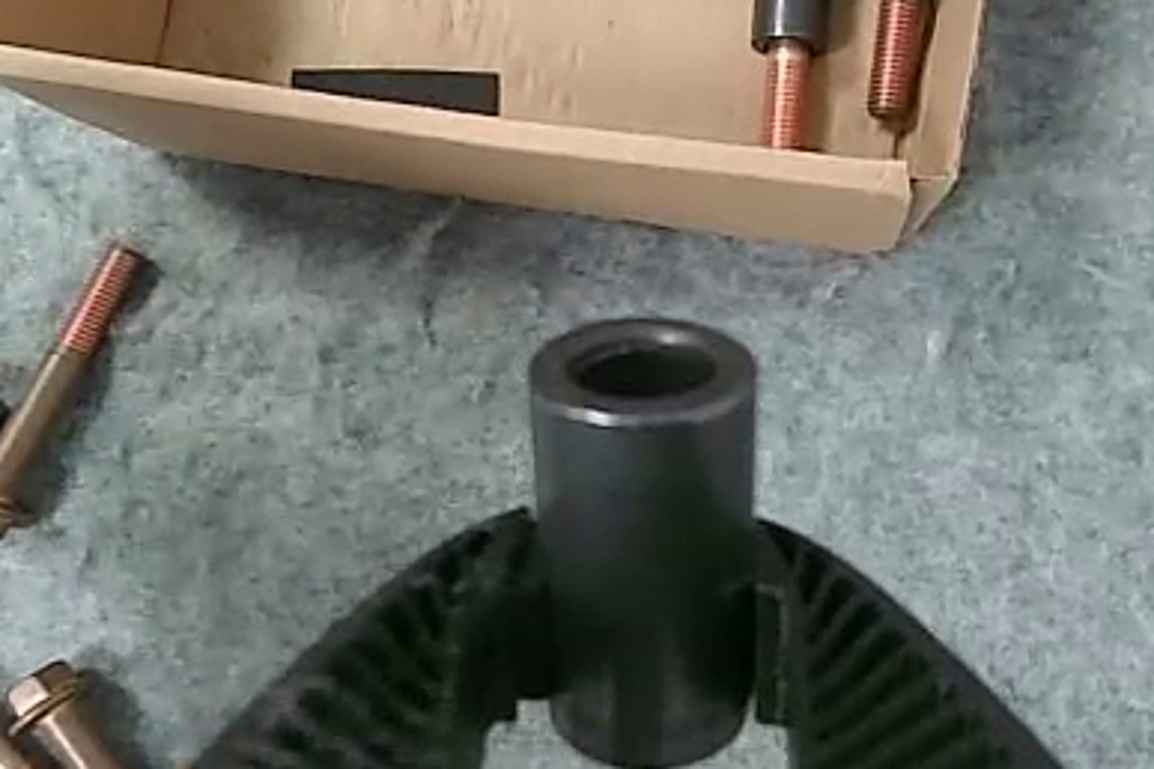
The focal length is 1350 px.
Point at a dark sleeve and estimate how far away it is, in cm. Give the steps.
Position in the image: (648, 514)
Edges: (538, 545), (752, 545)
Size in pixels = 752 - 538 = 214 px
True size ≈ 2.0 cm
Distance from the camera = focal length × true size / size in pixels = 1350 × 2.0 / 214 = 12.6 cm
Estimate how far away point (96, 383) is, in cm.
32.9
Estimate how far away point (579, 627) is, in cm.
12.6
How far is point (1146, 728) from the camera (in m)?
0.30
